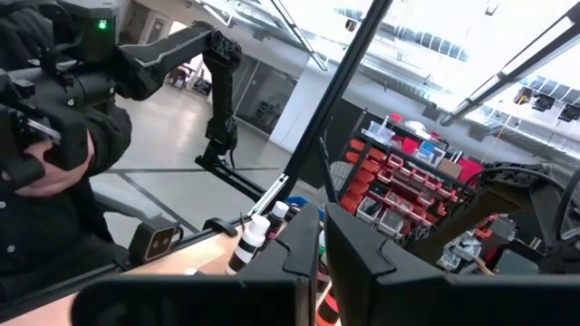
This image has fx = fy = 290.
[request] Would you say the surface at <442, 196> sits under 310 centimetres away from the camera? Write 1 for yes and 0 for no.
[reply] 1
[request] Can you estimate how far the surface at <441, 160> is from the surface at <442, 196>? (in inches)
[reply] 10.4
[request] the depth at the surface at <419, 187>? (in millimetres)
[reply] 2237
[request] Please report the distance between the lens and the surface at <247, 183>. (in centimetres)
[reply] 84.8
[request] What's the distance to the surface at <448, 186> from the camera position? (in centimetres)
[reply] 210.4
